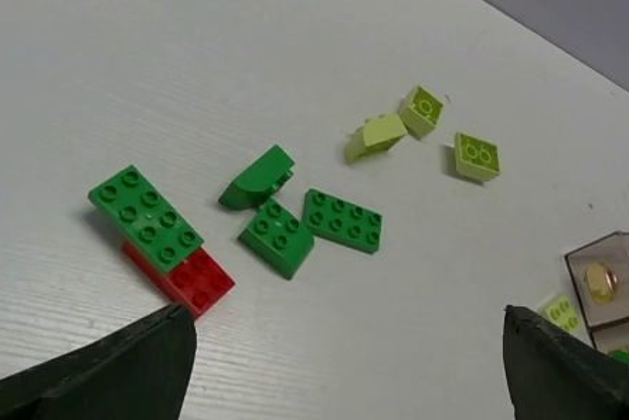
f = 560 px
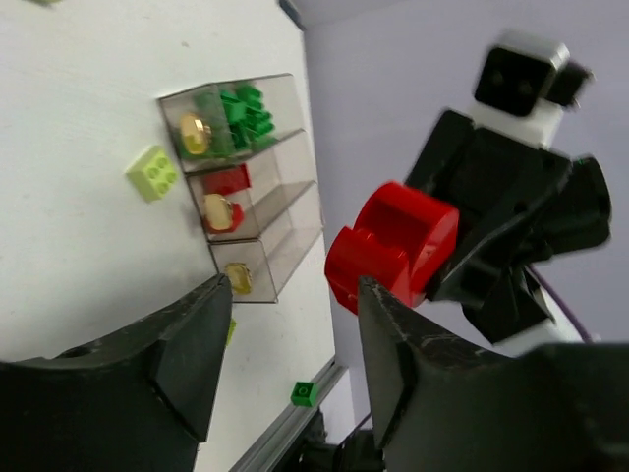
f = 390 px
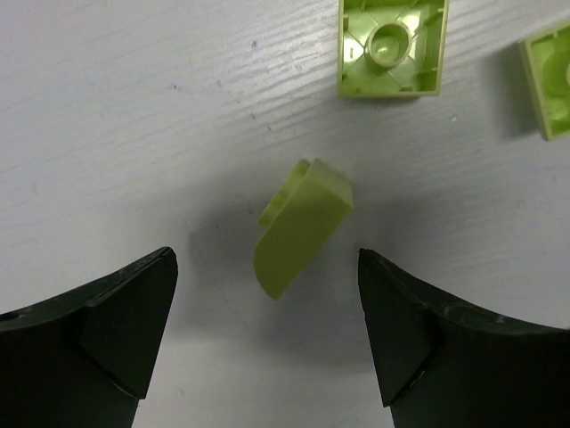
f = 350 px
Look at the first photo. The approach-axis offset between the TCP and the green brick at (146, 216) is 142 mm.
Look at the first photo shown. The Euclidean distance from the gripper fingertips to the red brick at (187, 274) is 214 mm.
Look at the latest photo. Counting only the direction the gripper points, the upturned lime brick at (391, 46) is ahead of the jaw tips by 36 mm.
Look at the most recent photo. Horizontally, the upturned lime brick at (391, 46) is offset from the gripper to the right.
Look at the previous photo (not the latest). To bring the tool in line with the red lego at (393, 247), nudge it right.
